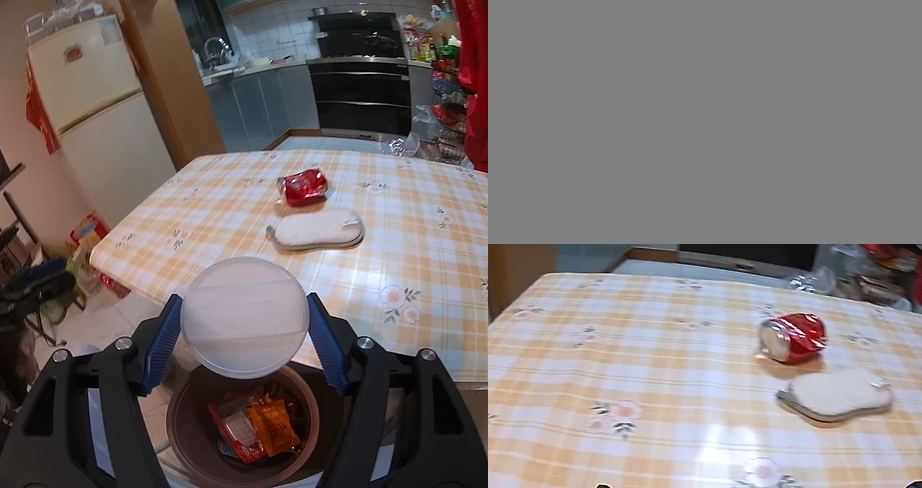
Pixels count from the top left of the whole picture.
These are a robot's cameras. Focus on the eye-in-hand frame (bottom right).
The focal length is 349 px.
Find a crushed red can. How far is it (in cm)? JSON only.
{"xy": [794, 345], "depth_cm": 48.7}
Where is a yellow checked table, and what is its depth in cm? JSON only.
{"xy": [589, 372], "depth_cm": 42.6}
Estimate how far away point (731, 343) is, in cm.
53.8
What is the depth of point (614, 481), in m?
0.308
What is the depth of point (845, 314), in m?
0.720
